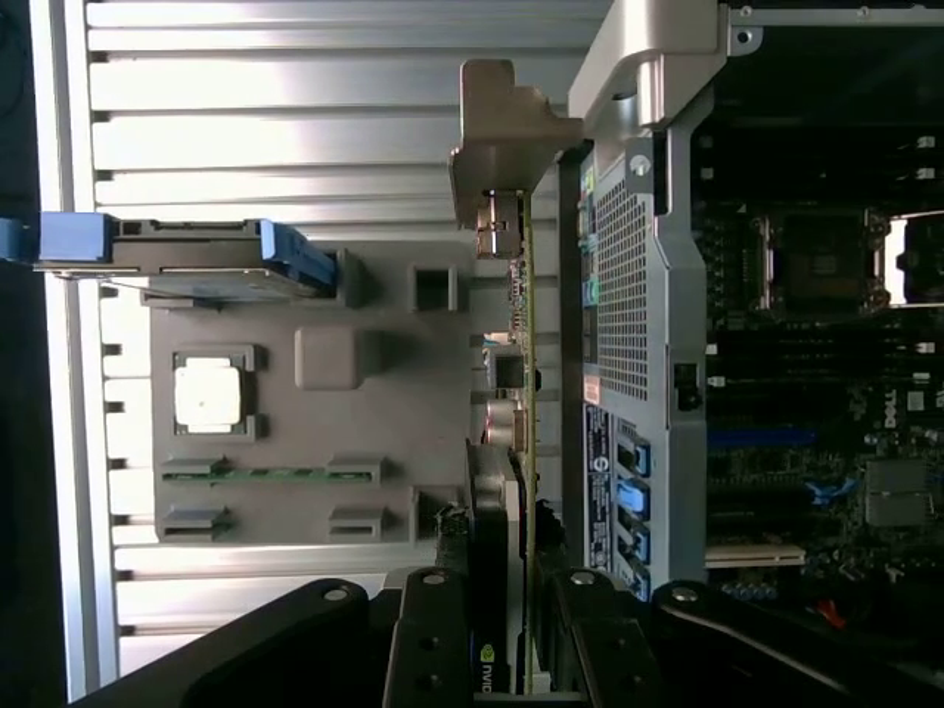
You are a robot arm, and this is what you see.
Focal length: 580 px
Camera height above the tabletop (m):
0.398
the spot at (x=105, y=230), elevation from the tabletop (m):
0.158
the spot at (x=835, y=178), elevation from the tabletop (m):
0.000
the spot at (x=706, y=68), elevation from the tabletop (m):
0.155
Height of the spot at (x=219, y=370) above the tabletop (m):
0.020
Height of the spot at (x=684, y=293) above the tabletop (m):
0.157
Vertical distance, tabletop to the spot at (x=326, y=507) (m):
0.000
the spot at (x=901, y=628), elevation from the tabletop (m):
0.036
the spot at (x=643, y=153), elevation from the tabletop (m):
0.143
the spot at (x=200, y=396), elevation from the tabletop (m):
0.022
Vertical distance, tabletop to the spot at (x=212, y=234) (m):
0.152
